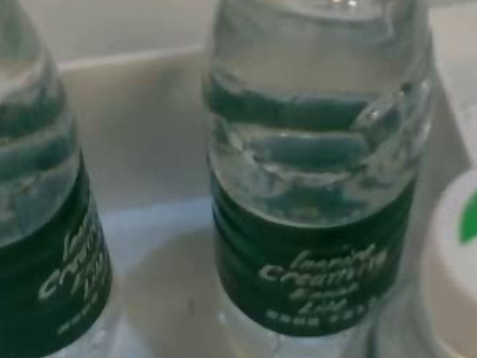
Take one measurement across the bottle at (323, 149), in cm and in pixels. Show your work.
Physical span ≈ 5.4 cm
Endpoints: (209, 149), (421, 149)
Span in the image = 421 - 209 = 212 px
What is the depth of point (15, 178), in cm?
24.3
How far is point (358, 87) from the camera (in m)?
0.227
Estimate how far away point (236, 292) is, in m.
0.310
